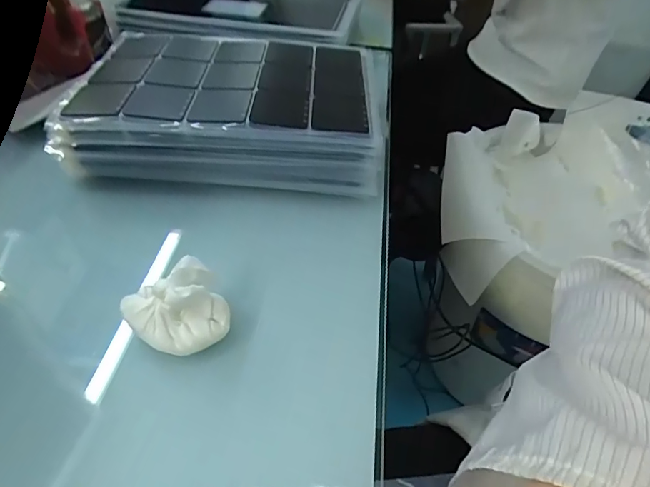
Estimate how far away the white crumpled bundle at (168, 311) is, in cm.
27.4
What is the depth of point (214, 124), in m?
0.423
